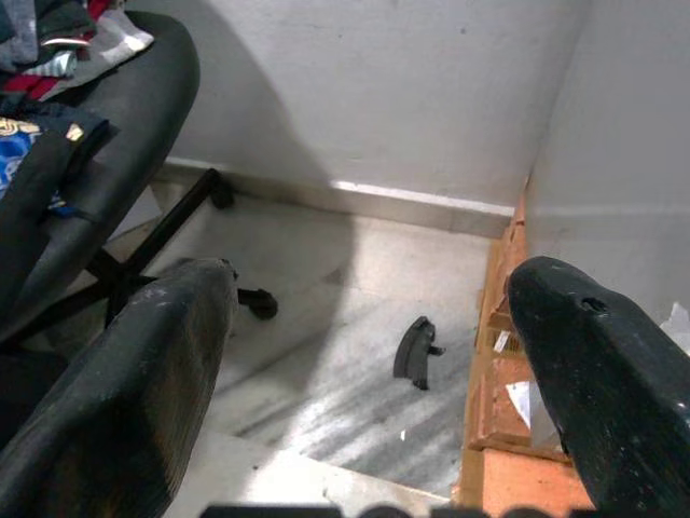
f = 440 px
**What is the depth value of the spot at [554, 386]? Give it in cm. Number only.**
8.2

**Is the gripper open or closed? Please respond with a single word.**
Open

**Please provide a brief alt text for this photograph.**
Gripper above a curved black part on the floor

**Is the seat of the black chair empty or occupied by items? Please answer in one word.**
Occupied

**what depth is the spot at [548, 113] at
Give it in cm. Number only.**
63.5

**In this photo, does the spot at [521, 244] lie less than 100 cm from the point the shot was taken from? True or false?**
true

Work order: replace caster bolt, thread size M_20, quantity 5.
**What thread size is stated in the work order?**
The stated thread size is M_20.

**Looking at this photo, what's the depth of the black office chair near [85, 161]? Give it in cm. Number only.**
44.0

